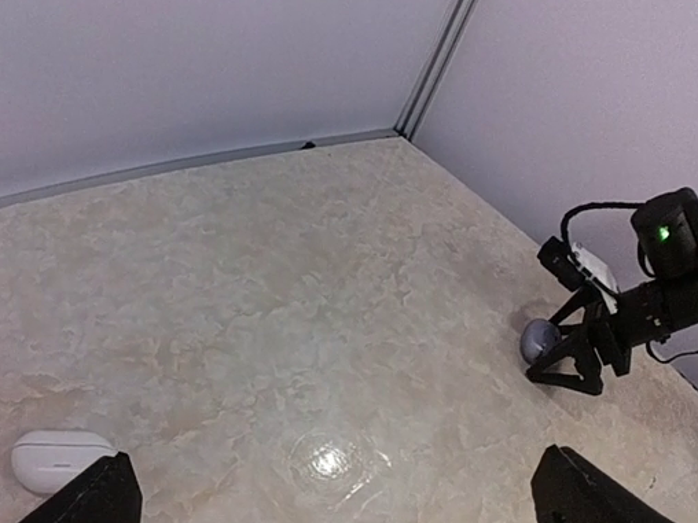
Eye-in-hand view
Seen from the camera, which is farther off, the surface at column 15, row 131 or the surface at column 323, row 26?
surface at column 323, row 26
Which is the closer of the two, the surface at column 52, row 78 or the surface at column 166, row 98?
surface at column 52, row 78
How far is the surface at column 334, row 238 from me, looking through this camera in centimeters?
53.2
